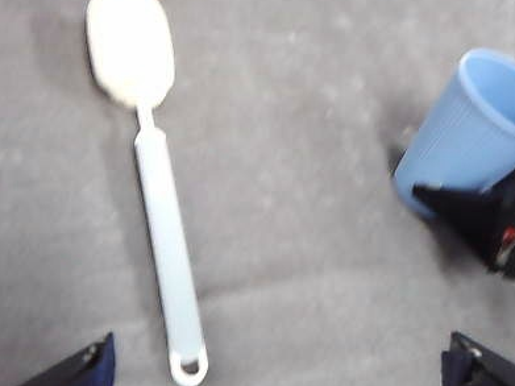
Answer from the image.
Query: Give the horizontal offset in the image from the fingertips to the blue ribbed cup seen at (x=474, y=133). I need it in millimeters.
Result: right by 119
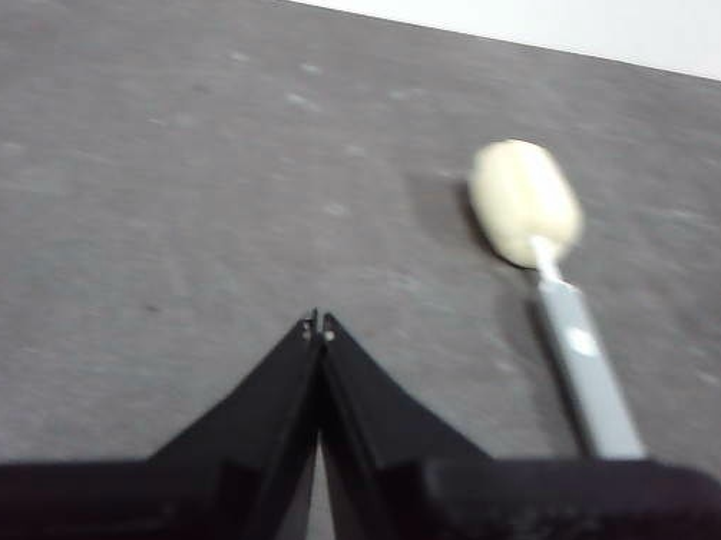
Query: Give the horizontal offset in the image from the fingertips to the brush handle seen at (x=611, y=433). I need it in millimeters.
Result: right by 122
